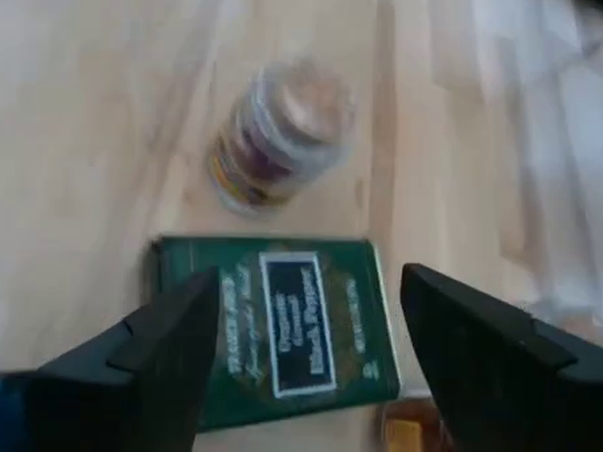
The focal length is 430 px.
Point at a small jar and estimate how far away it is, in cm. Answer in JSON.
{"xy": [283, 135], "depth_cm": 14.2}
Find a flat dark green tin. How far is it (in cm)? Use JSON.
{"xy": [277, 325], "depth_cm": 12.9}
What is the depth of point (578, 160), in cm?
30.3
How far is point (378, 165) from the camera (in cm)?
21.7
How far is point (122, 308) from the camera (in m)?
0.144
